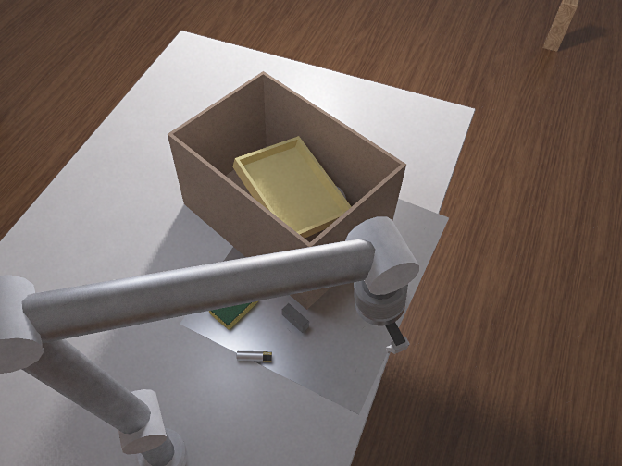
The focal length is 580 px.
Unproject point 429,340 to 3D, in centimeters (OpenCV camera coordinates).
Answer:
(37.6, 34.2, 187.5)

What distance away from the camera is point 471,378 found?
180.8 cm

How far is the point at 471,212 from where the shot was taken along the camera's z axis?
2.180 metres

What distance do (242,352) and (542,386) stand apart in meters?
1.124

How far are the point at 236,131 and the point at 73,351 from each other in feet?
2.494

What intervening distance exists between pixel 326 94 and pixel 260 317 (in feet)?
2.170

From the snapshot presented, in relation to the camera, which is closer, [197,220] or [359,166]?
[359,166]

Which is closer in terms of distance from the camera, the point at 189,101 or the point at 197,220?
the point at 197,220

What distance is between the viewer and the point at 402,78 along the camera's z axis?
2605mm

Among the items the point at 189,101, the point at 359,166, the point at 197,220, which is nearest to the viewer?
the point at 359,166

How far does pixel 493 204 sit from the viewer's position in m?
2.204

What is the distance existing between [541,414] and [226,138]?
1235 mm

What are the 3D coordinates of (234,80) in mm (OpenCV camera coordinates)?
(-203, -405, 1539)

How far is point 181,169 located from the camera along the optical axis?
1174 millimetres

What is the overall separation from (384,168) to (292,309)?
0.323 m

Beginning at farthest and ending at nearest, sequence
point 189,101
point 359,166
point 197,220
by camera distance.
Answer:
1. point 189,101
2. point 197,220
3. point 359,166

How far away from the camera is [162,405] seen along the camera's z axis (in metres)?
1.030

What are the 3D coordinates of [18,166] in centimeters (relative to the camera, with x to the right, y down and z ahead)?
(-115.8, -26.3, 224.5)

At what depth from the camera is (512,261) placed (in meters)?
2.061

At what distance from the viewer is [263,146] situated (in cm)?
139.1

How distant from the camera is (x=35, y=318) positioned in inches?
20.17

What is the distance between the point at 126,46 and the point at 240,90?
176.0cm

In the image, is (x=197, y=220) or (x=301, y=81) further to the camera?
(x=301, y=81)
